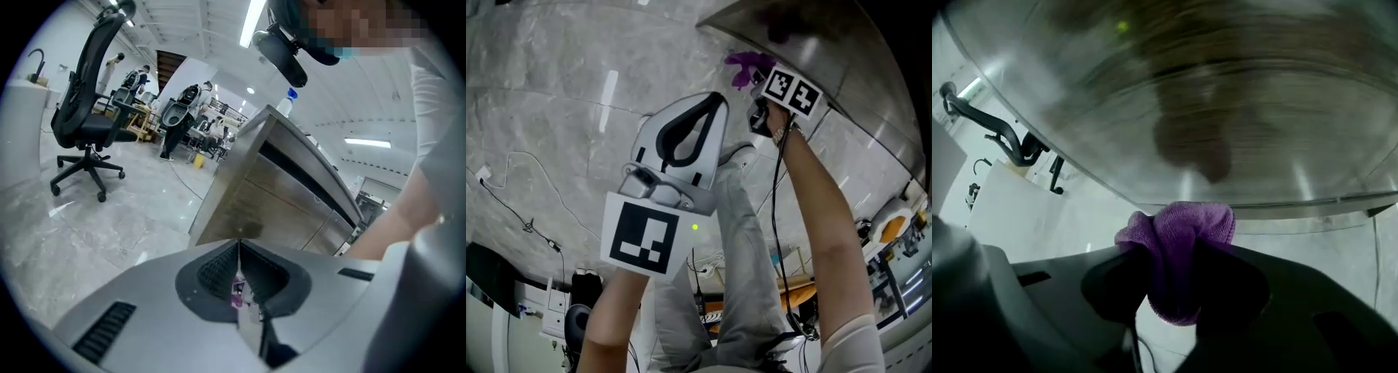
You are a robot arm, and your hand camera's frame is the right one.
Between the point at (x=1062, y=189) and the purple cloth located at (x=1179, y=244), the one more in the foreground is the purple cloth located at (x=1179, y=244).
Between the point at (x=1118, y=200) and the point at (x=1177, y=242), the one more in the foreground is the point at (x=1177, y=242).
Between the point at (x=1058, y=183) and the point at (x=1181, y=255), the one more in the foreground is the point at (x=1181, y=255).
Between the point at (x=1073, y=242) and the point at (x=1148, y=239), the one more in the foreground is the point at (x=1148, y=239).
